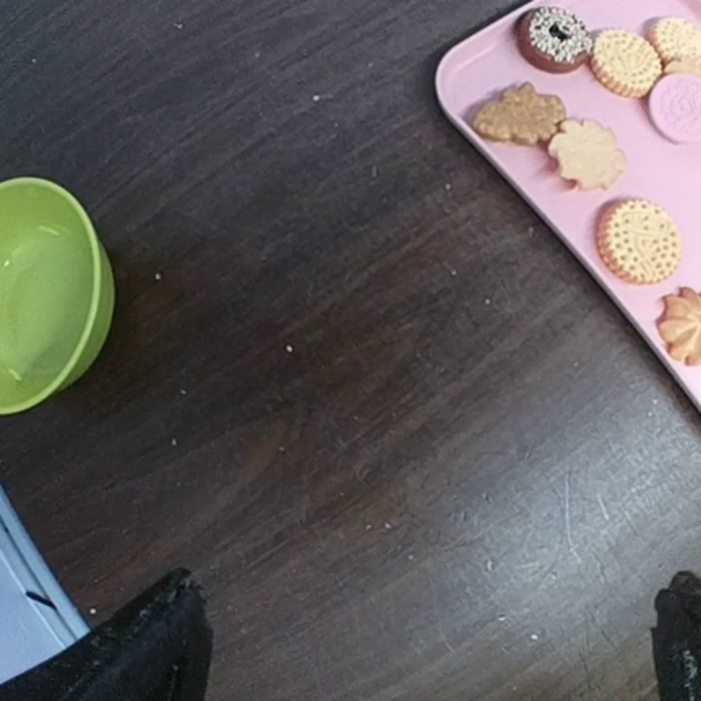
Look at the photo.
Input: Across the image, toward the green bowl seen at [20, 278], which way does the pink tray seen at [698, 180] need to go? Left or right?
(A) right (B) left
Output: B
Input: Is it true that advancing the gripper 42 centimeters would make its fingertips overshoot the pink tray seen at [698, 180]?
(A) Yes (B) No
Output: A
